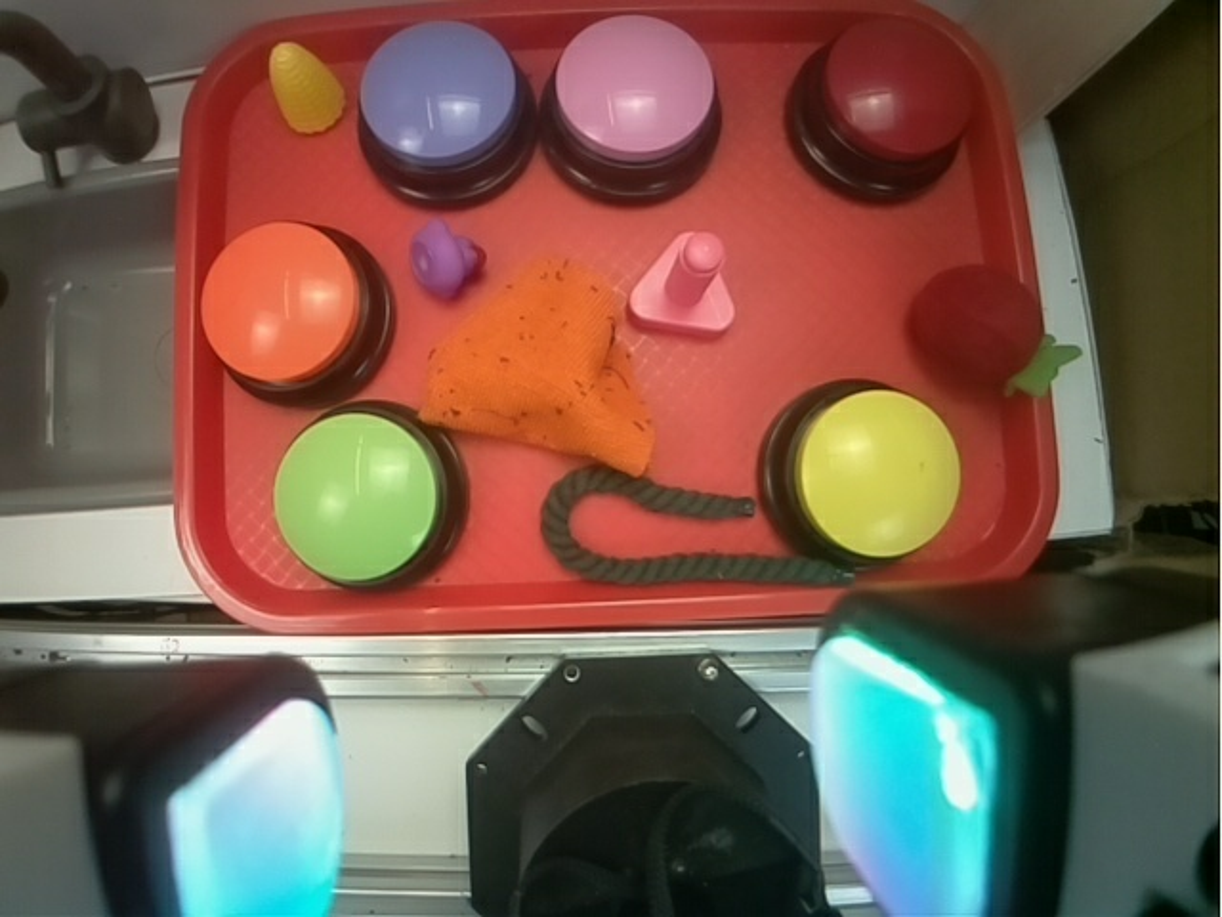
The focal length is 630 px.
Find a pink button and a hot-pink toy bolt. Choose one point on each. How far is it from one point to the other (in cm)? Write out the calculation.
Pink button: at (634, 98), depth ≈ 27.5 cm
Hot-pink toy bolt: at (686, 287), depth ≈ 26.8 cm
Offset in the image plane ≈ 9.0 cm
Depth offset = 27.5 - 26.8 = 0.7 cm
Distance = √(offset in the image plane² + depth offset²) = √(9.0² + 0.7²) = 9.0 cm
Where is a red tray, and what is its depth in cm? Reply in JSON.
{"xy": [755, 392], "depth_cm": 30.0}
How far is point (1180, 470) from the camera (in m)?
0.269
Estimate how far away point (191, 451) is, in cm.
29.0
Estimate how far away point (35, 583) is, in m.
0.298
